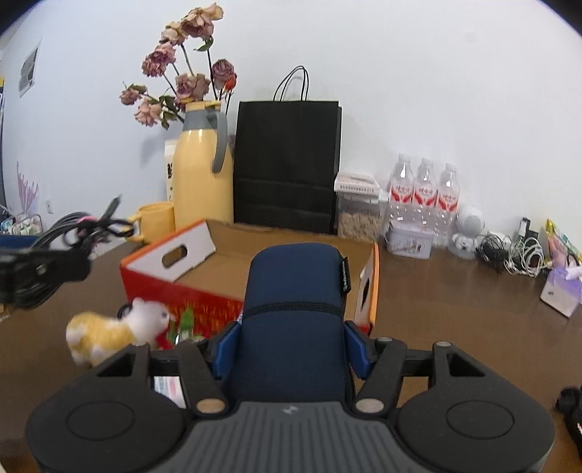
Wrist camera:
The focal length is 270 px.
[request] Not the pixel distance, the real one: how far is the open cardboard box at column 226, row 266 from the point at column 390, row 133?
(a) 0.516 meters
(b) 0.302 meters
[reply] a
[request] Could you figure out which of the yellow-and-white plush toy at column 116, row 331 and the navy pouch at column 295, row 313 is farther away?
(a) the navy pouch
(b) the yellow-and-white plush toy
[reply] b
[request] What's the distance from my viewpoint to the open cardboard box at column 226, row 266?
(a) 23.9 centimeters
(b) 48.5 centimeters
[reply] b
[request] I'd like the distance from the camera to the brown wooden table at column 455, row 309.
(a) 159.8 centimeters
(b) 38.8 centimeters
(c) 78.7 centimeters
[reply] b
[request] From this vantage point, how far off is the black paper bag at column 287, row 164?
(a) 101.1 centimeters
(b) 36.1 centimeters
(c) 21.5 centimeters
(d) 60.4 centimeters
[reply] d
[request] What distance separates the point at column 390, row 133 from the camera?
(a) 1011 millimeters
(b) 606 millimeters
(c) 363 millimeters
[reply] b
